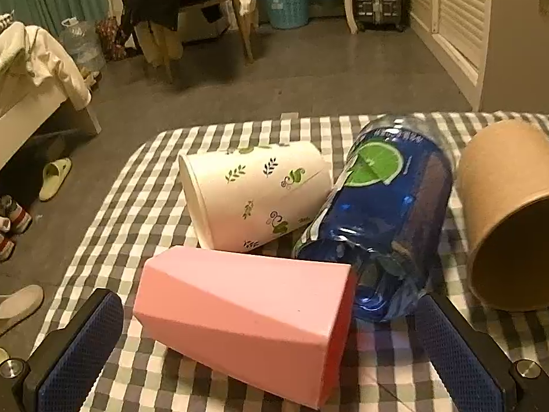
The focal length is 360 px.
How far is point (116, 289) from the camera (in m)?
0.217
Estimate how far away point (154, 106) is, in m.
1.669
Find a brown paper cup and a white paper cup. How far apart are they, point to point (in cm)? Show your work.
Brown paper cup: at (538, 233), depth ~ 17.8 cm
White paper cup: at (244, 198), depth ~ 19.0 cm
Gap in the image plane ~ 18.5 cm
Depth gap = 19.0 - 17.8 = 1.2 cm
Total distance = sqrt(gap in the image plane**2 + depth gap**2) = sqrt(18.5**2 + 1.2**2) = 18.5 cm
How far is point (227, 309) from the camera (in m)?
0.137
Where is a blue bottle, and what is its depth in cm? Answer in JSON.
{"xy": [380, 222], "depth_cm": 15.0}
